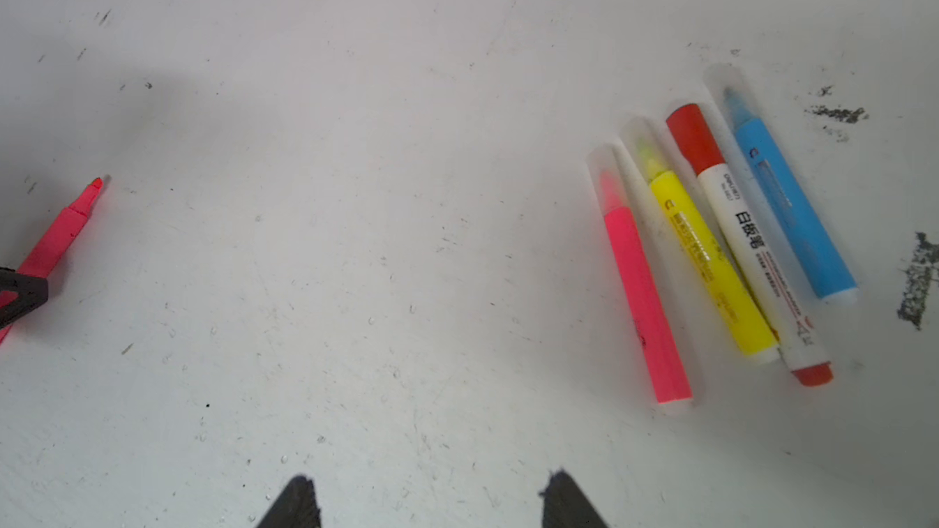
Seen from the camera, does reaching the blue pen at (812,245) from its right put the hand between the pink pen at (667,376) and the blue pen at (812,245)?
No.
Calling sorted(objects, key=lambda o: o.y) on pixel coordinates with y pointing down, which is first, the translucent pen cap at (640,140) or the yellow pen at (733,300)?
The translucent pen cap.
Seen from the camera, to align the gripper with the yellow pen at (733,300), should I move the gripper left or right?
Right.
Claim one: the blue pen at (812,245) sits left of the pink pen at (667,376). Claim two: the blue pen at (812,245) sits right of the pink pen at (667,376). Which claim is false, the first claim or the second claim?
The first claim.
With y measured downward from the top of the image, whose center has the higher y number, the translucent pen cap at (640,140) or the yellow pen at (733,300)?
The yellow pen.
